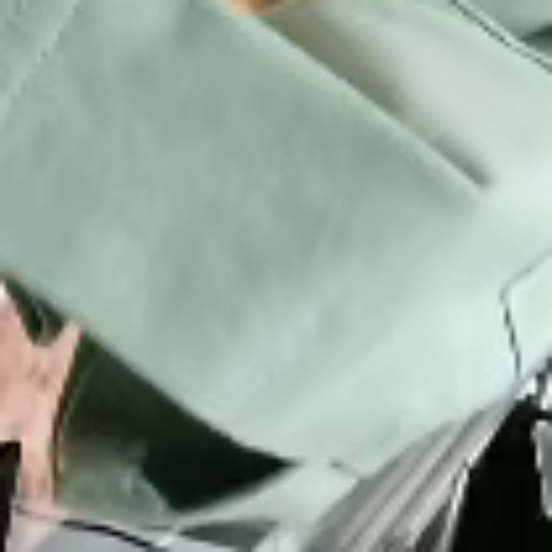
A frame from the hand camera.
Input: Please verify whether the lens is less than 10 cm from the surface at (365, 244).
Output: no
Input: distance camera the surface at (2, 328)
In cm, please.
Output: 34.7 cm
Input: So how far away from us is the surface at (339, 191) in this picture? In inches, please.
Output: 8.1 in
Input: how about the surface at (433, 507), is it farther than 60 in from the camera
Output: no
